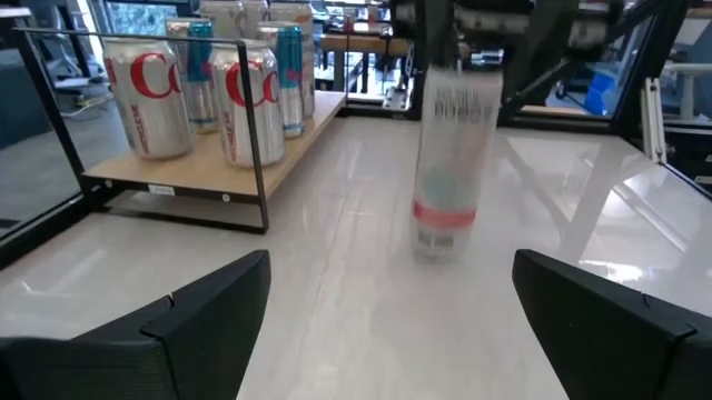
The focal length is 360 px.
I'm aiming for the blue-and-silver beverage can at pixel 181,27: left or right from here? It's left for the blue-and-silver beverage can at pixel 181,27.
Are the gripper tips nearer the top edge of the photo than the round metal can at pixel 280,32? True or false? False.
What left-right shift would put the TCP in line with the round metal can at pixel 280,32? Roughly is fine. Around 10 centimeters left.
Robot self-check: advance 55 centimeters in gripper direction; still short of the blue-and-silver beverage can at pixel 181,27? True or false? False
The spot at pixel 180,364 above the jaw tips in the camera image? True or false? False.
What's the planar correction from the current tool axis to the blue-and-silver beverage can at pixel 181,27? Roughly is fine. Aligning the claw with the blue-and-silver beverage can at pixel 181,27 in the gripper's frame takes 22 centimeters left and 11 centimeters up.
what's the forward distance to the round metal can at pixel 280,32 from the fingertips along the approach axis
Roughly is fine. Roughly 35 centimeters.
